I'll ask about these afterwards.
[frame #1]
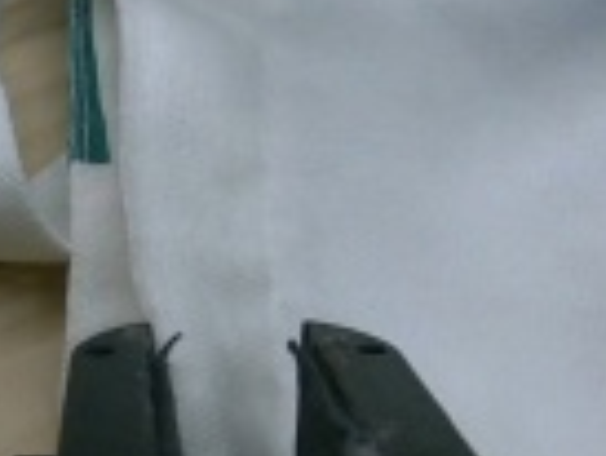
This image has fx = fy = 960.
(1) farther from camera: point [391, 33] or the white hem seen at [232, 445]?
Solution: Point [391, 33]
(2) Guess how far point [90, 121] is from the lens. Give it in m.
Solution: About 0.152 m
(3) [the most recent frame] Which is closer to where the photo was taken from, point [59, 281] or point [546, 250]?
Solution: Point [59, 281]
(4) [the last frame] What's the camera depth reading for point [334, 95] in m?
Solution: About 0.175 m
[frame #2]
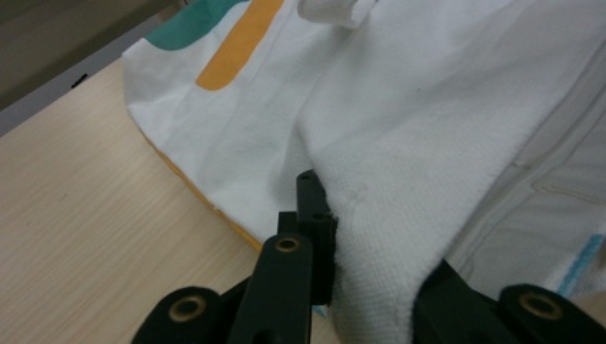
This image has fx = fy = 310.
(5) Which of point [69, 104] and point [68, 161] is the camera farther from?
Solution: Point [69, 104]
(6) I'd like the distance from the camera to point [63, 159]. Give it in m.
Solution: About 0.315 m
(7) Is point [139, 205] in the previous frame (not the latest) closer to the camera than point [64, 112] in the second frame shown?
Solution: Yes
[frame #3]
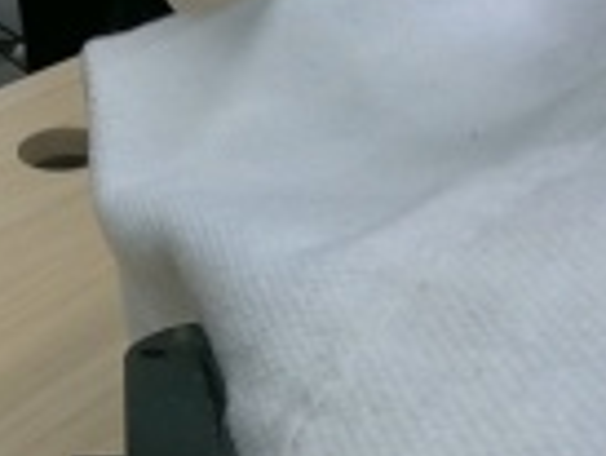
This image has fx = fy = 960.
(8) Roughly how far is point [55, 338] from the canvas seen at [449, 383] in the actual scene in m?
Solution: About 0.314 m
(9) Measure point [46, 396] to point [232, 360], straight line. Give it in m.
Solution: About 0.268 m
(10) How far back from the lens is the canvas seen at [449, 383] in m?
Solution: About 0.083 m
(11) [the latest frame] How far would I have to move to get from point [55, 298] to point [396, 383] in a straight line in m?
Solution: About 0.333 m
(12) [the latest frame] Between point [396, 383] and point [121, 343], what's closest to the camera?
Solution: Point [396, 383]
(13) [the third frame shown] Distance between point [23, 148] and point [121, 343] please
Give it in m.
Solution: About 0.175 m
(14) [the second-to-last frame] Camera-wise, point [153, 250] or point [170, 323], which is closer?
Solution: Point [170, 323]
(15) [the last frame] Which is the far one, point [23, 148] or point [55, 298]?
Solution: Point [23, 148]
